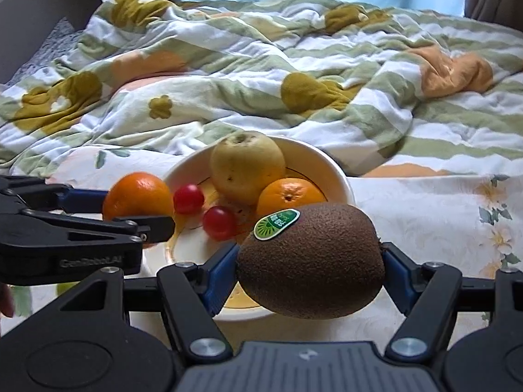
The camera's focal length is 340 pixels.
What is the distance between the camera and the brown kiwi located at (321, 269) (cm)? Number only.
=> 11
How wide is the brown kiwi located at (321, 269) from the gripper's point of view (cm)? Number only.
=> 5
